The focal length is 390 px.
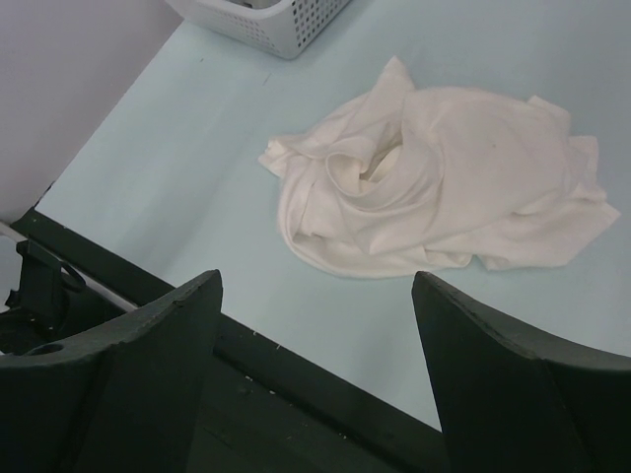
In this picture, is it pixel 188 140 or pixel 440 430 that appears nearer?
pixel 440 430

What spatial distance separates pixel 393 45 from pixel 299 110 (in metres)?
0.16

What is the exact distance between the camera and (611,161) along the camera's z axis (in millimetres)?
373

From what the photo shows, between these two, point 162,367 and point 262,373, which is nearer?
point 162,367

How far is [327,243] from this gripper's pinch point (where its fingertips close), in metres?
0.25

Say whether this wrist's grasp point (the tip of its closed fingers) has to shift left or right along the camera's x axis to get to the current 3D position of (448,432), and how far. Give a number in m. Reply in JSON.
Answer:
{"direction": "right", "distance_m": 0.039}

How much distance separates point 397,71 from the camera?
0.41m

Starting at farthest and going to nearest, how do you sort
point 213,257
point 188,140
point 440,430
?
point 188,140, point 213,257, point 440,430

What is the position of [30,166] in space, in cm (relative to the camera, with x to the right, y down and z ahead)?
(-43.4, -11.0, 57.0)

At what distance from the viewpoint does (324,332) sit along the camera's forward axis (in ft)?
1.24

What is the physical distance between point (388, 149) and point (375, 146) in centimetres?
1.9

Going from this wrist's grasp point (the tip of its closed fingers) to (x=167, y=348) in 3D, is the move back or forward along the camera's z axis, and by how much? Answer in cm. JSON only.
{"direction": "back", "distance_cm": 5.2}

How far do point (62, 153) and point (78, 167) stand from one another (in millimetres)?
40

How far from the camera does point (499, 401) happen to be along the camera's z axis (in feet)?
0.26

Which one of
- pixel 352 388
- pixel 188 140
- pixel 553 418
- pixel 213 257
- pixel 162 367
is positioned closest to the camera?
pixel 553 418

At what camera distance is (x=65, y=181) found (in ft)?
1.89

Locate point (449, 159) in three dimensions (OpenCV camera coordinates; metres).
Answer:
(0.113, -0.070, 0.337)

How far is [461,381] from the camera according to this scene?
0.10m

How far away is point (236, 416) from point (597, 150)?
1.444 feet

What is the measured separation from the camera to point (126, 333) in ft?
0.28

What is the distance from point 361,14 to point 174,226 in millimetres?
403

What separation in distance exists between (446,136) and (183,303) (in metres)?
0.31

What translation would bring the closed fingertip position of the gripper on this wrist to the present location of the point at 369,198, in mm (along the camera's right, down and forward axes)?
(43, -51, 176)

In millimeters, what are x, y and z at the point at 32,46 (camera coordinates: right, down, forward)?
(-409, -274, 543)

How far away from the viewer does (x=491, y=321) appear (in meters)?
0.10

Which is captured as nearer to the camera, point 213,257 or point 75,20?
point 213,257

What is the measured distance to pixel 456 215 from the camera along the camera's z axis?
327mm
